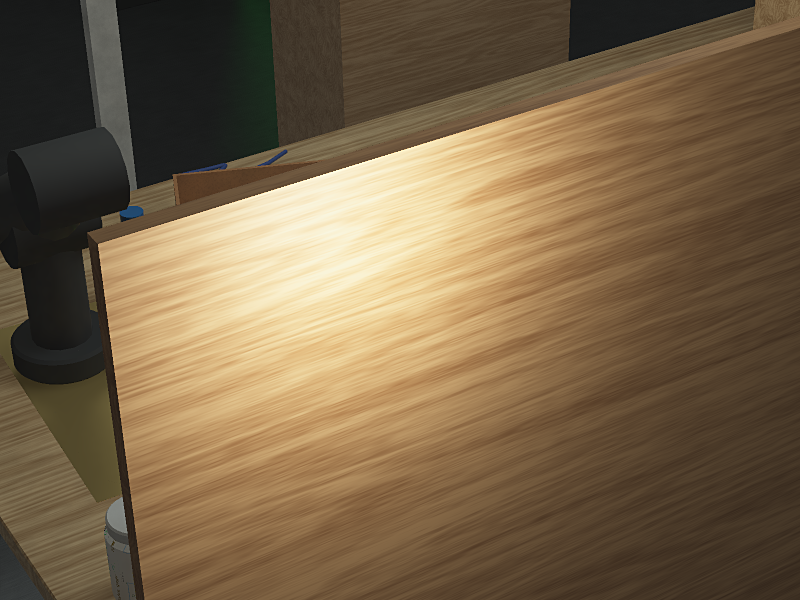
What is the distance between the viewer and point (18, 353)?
2.11m

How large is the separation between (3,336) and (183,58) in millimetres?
2618

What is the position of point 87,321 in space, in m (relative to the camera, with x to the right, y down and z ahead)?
(-0.381, 0.026, 2.123)

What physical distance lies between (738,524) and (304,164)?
0.86m

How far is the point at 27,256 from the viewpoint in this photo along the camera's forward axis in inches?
79.35

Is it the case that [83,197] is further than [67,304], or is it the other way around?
[67,304]

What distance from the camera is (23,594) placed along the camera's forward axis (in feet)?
9.58

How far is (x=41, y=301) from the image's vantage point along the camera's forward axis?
207.7 cm

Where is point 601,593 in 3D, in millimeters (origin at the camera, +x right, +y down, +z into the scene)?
(207, 302, 1791)

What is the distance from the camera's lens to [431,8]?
3.40 m

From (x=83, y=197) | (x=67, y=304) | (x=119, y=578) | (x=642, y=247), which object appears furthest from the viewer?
(x=67, y=304)

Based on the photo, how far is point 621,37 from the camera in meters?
4.78

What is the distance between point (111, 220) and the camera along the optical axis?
2450 mm

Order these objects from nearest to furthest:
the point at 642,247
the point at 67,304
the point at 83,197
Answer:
the point at 642,247 < the point at 83,197 < the point at 67,304

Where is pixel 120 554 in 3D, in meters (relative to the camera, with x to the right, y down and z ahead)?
(-0.277, 0.253, 1.729)

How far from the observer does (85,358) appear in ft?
6.90

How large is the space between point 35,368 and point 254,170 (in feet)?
1.55

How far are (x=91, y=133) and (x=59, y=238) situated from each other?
16.1cm

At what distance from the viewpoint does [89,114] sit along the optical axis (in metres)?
4.45

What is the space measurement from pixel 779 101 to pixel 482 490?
45.0cm

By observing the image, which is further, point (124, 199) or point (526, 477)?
point (124, 199)

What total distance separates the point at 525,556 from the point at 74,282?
0.69 metres
